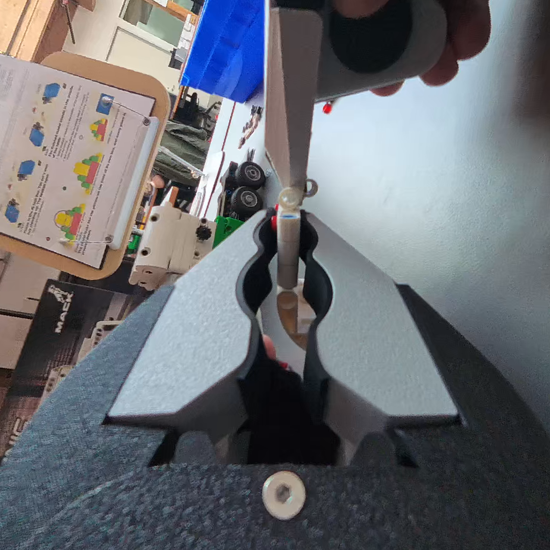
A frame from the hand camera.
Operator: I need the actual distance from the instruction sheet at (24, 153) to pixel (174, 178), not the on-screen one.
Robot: 3.185 meters
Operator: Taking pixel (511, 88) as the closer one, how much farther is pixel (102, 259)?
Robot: 0.443 meters
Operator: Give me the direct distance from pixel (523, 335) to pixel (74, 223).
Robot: 0.621 meters
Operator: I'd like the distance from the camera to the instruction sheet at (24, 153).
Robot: 0.580 meters
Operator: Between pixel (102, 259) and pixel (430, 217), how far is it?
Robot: 0.540 meters
